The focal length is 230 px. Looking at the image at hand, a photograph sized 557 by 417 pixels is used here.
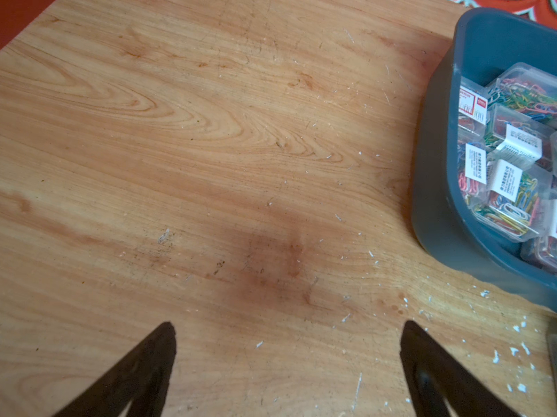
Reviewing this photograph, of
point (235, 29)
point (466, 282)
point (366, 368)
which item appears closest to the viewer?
point (366, 368)

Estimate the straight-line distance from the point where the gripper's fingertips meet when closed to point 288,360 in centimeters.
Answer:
8.6

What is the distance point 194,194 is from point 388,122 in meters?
0.206

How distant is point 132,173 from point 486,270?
272 millimetres

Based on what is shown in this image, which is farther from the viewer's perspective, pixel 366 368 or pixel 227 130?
pixel 227 130

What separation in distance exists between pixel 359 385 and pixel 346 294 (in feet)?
0.183

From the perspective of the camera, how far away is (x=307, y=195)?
207 mm

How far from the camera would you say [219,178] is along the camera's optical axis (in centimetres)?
20.5

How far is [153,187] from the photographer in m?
0.198

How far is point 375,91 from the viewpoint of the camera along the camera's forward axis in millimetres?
256

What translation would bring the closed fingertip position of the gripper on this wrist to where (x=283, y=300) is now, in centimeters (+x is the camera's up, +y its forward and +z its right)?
(-1.7, 8.1, 0.0)

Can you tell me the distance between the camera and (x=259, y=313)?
0.568 ft

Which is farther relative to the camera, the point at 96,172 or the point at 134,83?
the point at 134,83

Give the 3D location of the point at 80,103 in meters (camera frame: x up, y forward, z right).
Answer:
(0.090, 0.218, -0.179)

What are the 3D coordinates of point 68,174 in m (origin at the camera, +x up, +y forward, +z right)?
(0.026, 0.195, -0.169)

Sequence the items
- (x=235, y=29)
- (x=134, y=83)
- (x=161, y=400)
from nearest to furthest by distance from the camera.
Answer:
(x=161, y=400)
(x=134, y=83)
(x=235, y=29)

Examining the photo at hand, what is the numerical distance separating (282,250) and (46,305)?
0.537 feet

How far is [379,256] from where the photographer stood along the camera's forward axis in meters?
0.194

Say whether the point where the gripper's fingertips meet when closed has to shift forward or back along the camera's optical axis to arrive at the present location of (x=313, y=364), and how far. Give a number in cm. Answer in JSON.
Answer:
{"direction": "forward", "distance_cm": 6.9}

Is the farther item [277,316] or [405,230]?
[405,230]

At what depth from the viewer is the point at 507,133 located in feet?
0.701

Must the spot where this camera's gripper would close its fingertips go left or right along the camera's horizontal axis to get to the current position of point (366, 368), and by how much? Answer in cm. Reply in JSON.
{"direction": "right", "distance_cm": 5.8}

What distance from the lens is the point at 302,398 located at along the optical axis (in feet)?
0.520

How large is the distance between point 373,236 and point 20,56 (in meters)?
0.365

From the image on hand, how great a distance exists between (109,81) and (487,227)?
375mm

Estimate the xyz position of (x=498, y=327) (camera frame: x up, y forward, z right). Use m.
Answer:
(-0.090, 0.183, 0.177)

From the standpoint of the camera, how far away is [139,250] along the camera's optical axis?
0.181 metres
